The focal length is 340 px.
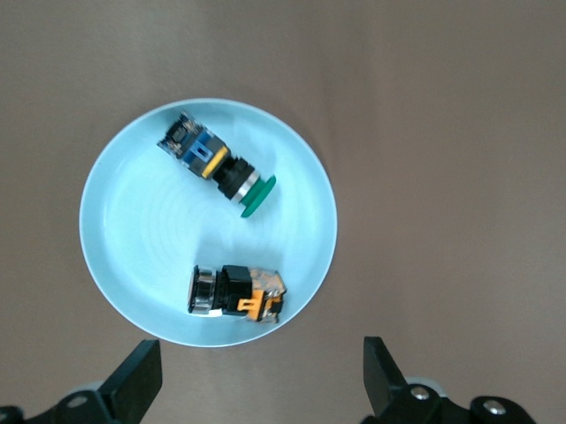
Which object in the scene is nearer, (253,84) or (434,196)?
(253,84)

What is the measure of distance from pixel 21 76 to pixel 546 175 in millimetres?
424

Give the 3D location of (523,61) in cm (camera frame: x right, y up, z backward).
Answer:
(19.8, 12.8, -28.2)

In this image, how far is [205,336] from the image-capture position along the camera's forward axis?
0.871 ft

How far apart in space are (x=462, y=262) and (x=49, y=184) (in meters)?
0.340

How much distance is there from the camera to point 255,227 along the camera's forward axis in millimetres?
271

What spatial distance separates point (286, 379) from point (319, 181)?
17.4 centimetres

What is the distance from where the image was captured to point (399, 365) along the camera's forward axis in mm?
309

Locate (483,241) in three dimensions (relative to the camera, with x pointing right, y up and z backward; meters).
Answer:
(0.175, -0.023, -0.301)

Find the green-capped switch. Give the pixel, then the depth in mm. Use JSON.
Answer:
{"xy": [217, 166], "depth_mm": 224}

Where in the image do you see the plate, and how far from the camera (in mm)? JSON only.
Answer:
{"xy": [133, 221], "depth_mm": 258}

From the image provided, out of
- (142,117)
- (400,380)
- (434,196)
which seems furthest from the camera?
(434,196)

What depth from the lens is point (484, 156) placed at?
0.951 feet

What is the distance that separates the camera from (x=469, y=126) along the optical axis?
28.4 cm

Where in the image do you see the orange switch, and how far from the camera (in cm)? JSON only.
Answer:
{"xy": [237, 294], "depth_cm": 24.1}

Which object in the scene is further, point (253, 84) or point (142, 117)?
point (253, 84)

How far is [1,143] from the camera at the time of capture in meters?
0.241

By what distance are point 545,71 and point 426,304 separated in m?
0.222

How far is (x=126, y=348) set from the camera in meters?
0.275

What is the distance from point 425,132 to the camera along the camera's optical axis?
0.280 m
